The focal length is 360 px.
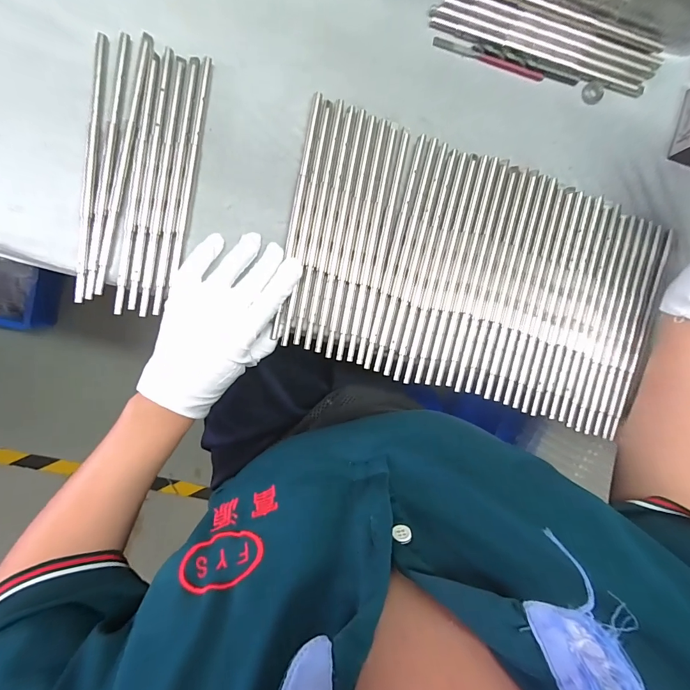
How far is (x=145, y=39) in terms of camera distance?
0.29 meters

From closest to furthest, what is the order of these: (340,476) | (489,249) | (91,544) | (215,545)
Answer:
1. (215,545)
2. (340,476)
3. (91,544)
4. (489,249)

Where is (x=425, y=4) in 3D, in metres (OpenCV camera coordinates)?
(0.069, -0.299, 0.325)

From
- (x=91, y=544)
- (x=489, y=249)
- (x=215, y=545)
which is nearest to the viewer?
(x=215, y=545)

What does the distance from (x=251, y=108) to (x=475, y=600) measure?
37.1 cm

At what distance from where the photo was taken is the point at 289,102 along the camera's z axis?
0.31 meters

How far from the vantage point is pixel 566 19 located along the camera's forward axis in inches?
13.42

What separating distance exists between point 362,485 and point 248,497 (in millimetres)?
74

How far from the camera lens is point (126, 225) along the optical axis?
287 millimetres

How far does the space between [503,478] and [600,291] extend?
23.8 cm

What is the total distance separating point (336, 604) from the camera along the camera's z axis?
0.553 ft

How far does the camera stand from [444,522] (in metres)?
0.20

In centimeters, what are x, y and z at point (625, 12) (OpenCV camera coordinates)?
(25.2, -30.0, 34.3)

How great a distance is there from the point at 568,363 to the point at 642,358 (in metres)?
0.07

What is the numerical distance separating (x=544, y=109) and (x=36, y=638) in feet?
1.87

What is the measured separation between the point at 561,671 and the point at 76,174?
41.6 centimetres

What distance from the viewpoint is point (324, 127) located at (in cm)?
31.4

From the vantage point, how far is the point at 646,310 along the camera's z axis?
35.9 centimetres

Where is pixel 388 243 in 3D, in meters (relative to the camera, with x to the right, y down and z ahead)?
(0.038, -0.090, 0.323)

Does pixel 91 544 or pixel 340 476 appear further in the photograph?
pixel 91 544

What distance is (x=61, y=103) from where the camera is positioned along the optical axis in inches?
10.87

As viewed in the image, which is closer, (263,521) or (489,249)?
(263,521)
